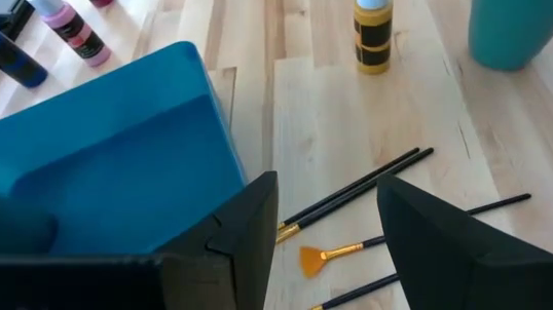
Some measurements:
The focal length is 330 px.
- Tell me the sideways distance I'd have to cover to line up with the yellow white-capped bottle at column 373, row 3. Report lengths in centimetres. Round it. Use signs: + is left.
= -5
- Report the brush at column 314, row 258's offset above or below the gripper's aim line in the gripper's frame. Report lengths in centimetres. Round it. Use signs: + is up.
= -12
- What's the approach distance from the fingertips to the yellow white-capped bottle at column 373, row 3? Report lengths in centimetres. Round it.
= 19
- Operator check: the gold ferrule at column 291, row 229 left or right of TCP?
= left
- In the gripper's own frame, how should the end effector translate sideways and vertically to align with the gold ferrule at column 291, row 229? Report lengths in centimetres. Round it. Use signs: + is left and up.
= 2, -11
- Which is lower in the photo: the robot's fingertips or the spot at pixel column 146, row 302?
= the spot at pixel column 146, row 302
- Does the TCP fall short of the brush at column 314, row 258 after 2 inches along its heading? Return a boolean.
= true
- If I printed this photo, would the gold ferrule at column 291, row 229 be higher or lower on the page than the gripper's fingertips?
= lower
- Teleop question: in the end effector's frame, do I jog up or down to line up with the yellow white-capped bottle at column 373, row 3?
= up
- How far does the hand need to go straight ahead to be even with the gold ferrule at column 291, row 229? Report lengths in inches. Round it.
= 5
